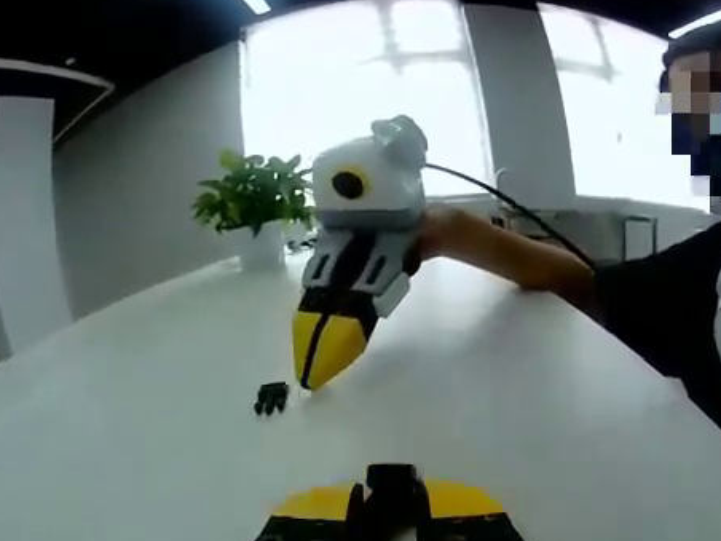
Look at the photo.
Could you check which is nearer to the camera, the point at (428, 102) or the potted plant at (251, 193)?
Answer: potted plant at (251, 193)
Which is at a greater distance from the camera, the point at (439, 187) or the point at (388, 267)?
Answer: point at (439, 187)
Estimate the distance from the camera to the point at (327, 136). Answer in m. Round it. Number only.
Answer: 2.4
